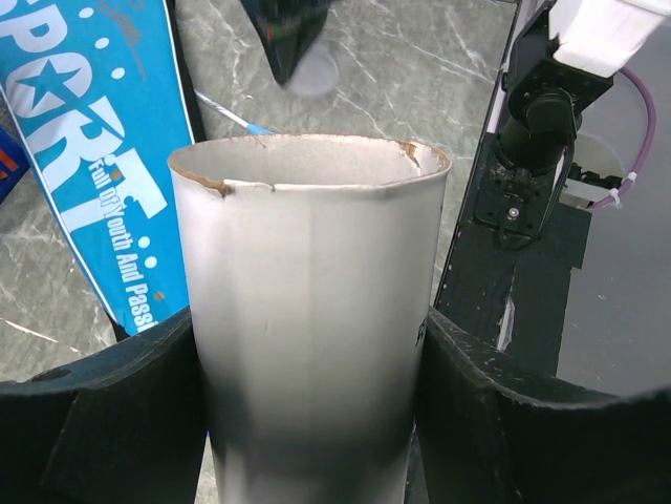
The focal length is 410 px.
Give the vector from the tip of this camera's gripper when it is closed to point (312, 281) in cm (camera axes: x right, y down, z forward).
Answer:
(0.2, -1.2, -6.8)

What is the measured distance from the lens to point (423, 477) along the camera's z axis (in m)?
0.336

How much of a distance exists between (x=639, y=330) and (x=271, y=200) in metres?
0.425

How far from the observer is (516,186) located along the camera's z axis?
423 mm

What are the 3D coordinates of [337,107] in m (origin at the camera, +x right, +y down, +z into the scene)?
(0.004, -0.176, 0.491)

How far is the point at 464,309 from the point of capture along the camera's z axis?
0.388 m

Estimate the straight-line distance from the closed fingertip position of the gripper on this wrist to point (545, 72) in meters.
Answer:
0.287

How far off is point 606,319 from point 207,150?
15.83 inches

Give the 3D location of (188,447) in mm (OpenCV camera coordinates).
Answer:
(-38, 51, 107)

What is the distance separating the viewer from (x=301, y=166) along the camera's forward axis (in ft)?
0.428

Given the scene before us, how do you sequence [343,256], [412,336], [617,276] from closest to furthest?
[343,256]
[412,336]
[617,276]

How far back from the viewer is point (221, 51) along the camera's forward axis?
535mm

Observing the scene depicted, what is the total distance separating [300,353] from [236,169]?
6.0cm

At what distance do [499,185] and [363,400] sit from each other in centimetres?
38.7

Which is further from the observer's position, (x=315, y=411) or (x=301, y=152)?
(x=301, y=152)

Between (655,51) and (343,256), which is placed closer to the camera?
(343,256)

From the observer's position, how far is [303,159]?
130mm

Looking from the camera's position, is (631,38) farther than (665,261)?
No

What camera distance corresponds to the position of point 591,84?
0.315m

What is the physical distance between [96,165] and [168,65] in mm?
145

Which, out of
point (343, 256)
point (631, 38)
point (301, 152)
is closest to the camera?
point (343, 256)

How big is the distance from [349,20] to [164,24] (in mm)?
238

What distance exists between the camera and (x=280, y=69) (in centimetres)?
37.6

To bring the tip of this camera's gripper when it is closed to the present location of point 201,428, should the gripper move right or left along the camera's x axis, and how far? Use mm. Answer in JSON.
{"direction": "left", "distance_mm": 32}

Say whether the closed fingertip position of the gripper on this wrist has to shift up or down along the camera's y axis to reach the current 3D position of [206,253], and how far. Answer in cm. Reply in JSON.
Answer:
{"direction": "up", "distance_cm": 1.8}

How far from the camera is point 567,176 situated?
438 mm

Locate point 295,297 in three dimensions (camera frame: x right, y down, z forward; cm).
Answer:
(-0.8, 0.9, 8.3)
